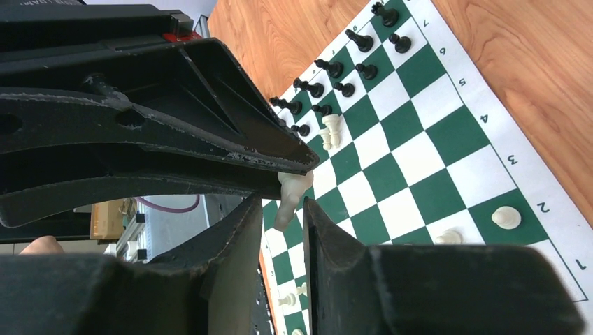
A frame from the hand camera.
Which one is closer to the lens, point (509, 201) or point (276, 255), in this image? point (509, 201)
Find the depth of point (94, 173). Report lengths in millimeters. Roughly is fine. 119mm
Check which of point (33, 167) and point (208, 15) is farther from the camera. point (208, 15)
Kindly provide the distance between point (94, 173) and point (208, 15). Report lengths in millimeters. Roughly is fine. 711mm
